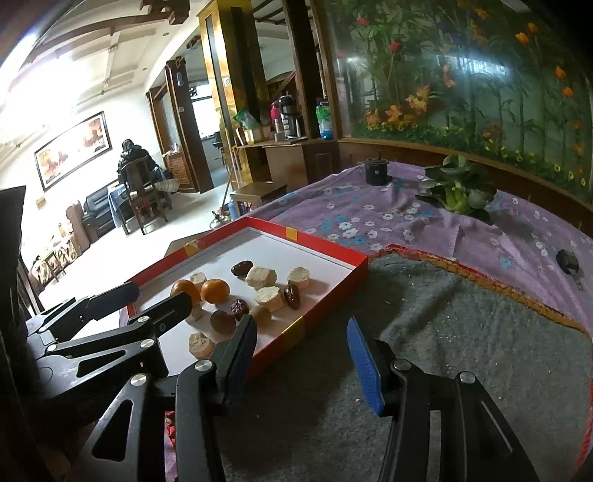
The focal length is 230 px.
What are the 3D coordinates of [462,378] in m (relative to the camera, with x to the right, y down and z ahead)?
(0.061, 0.042, 0.061)

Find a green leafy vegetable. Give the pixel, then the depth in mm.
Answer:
(458, 189), 345 mm

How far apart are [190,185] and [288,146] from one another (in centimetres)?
276.3

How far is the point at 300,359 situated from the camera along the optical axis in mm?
197

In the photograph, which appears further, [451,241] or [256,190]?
[256,190]

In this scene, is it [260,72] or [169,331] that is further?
[260,72]

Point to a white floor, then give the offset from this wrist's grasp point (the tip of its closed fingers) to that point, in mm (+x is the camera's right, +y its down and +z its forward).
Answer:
(196,213), offset (-1335, -694, 2593)

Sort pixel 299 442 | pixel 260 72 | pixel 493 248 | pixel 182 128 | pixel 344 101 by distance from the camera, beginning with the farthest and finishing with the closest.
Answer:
1. pixel 182 128
2. pixel 260 72
3. pixel 344 101
4. pixel 493 248
5. pixel 299 442

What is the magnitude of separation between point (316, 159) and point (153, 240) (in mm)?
2086

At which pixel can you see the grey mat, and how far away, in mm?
(463,334), 183 mm

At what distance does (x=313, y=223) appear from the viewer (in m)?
0.417

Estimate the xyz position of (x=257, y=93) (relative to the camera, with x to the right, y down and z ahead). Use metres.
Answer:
(-0.409, -1.657, 1.754)

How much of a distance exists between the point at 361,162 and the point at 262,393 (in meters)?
1.526

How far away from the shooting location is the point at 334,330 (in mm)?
217

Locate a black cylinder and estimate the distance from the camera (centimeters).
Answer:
(376, 171), 51.8 centimeters

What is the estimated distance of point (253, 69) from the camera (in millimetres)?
1594

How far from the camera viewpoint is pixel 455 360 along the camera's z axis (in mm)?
164

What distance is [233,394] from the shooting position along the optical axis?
0.069m

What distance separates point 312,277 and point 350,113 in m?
1.460

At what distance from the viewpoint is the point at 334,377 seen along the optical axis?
17.8cm

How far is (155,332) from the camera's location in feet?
0.342
